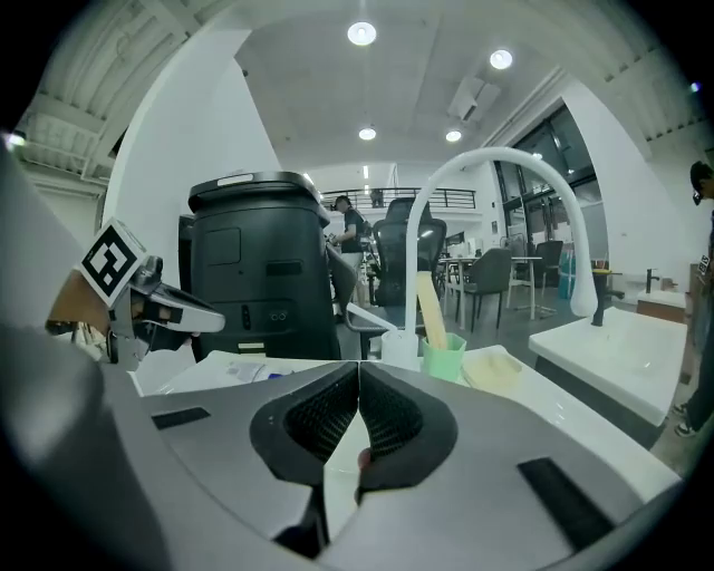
**Question:** Where in the image do you see the green cup, and how far from the camera (in cm)? If it isn't there, say 'N/A'.
**Answer:** (443, 358), 22.2 cm

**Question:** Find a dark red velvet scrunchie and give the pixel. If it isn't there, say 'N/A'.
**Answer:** N/A

